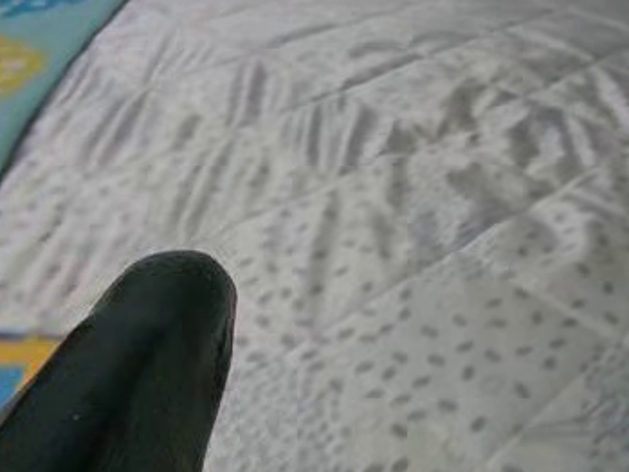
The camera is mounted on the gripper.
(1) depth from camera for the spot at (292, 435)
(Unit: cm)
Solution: About 29.0 centimeters.
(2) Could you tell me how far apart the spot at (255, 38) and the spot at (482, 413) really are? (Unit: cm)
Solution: Just about 43.0 centimeters.
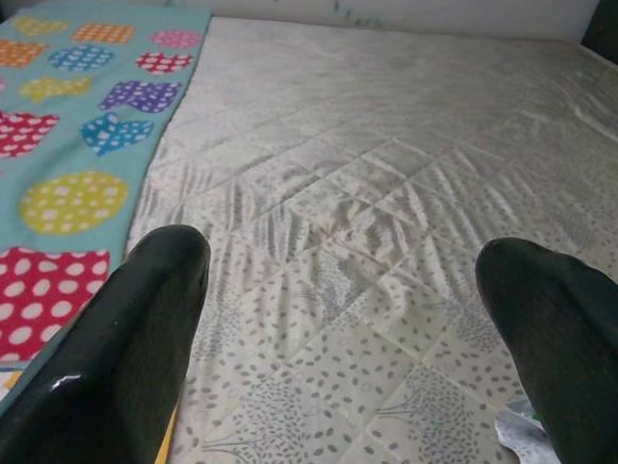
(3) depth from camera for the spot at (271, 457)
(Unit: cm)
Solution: About 37.1 centimeters.
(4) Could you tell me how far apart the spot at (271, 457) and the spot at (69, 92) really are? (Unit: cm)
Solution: Just about 77.0 centimeters.
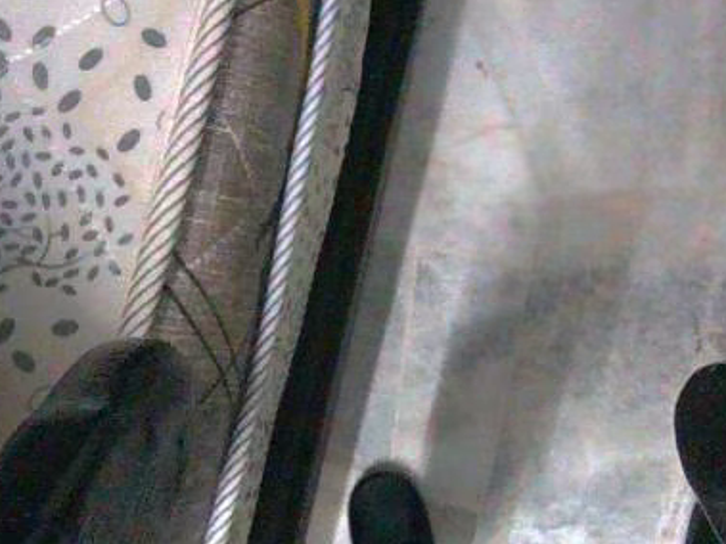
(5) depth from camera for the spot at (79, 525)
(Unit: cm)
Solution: About 6.6 centimeters.
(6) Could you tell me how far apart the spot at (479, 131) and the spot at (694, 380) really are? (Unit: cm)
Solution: Just about 58.5 centimeters.
